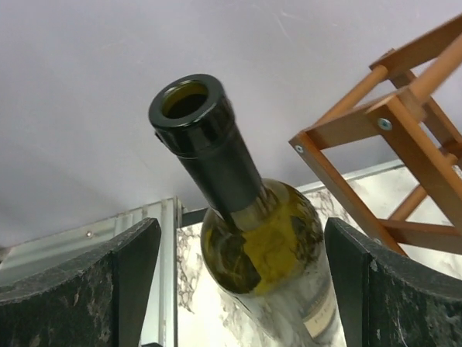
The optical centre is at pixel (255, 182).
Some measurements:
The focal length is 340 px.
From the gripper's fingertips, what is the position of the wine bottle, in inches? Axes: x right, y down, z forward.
(0.4, 0.7, 1.0)

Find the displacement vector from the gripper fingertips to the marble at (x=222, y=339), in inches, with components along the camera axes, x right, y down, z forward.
(-1.1, 5.8, 8.0)

